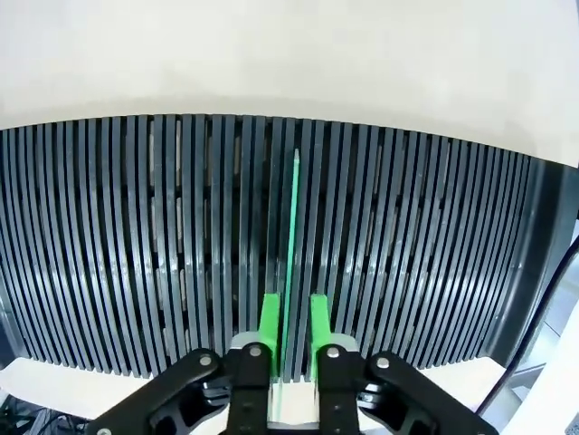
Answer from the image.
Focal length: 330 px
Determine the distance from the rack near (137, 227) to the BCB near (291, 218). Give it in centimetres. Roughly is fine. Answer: 9cm.
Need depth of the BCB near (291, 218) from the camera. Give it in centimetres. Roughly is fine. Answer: 17cm.
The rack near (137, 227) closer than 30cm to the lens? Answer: Yep.
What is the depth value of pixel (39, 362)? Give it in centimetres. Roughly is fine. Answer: 21cm.
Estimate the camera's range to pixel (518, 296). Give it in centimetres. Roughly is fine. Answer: 21cm.
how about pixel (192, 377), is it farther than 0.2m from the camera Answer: Nope.
